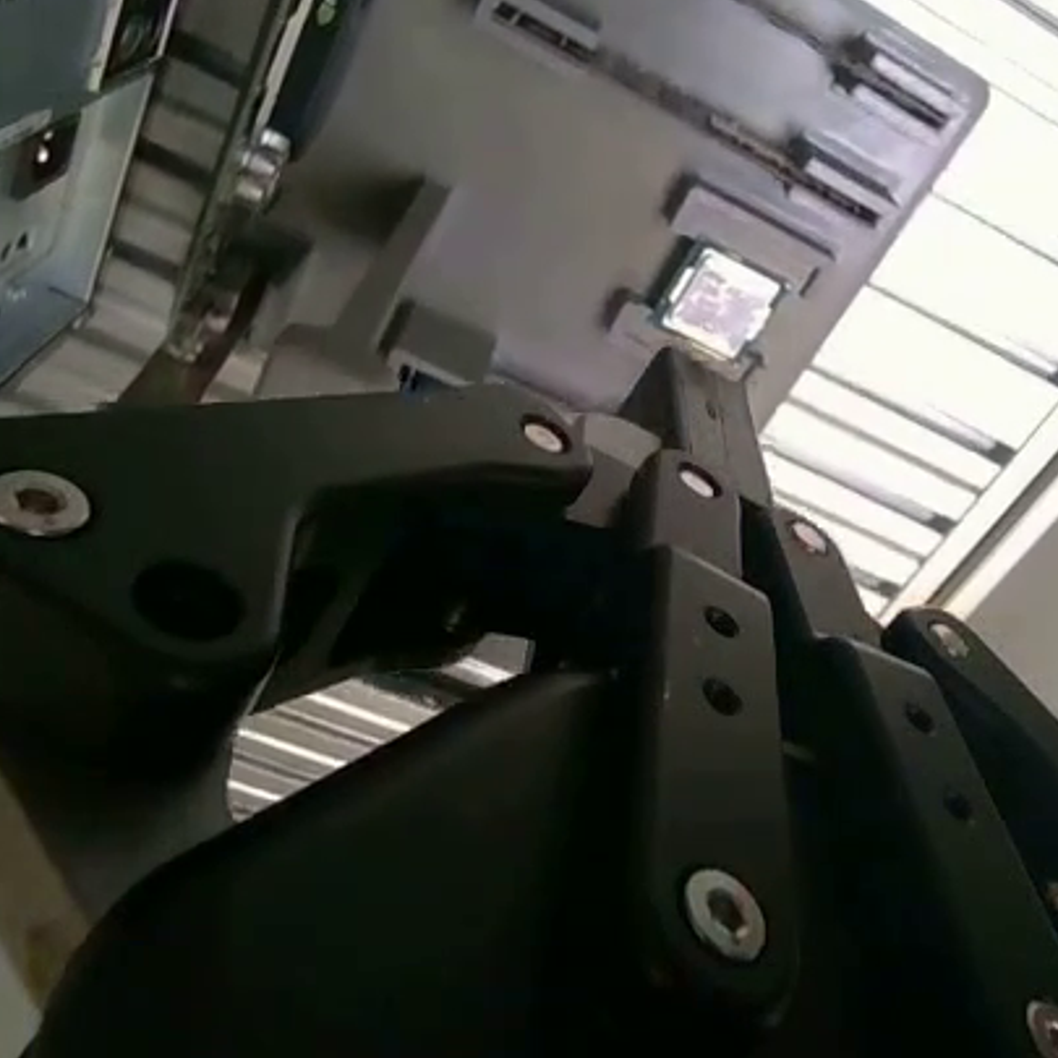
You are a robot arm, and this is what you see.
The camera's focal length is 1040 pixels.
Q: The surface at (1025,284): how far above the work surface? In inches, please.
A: 0.0 in
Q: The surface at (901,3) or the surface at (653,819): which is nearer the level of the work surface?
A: the surface at (901,3)
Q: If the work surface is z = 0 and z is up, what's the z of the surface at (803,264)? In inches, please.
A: 0.6 in
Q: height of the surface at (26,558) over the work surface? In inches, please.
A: 11.6 in
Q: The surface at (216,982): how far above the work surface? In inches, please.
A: 12.5 in
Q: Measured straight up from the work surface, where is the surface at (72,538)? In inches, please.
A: 11.5 in
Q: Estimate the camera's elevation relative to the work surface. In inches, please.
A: 13.7 in
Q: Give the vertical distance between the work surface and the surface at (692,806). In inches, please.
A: 11.9 in
